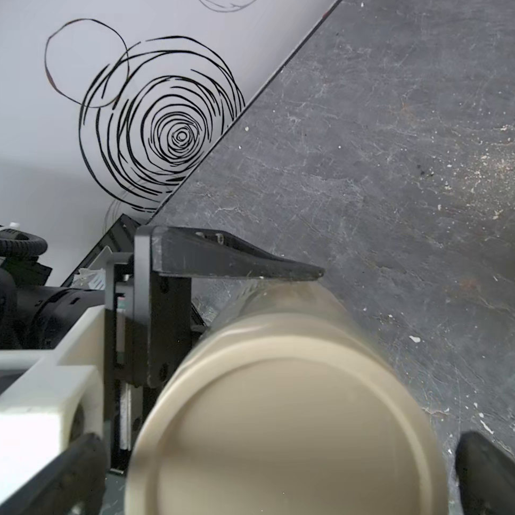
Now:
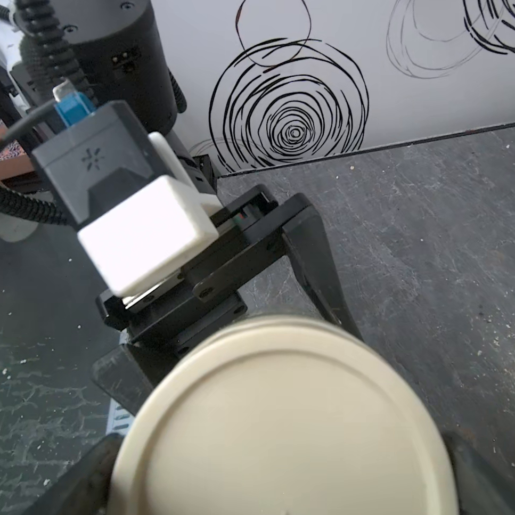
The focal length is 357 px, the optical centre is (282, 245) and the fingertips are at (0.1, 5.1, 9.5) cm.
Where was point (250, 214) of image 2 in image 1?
[126, 289]
